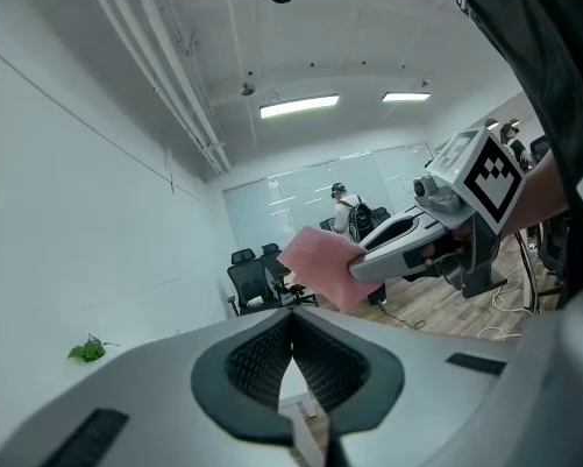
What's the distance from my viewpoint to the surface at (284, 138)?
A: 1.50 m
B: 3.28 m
B

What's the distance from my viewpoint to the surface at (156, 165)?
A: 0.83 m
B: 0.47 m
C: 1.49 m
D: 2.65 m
C

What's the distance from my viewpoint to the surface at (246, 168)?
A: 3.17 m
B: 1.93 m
A

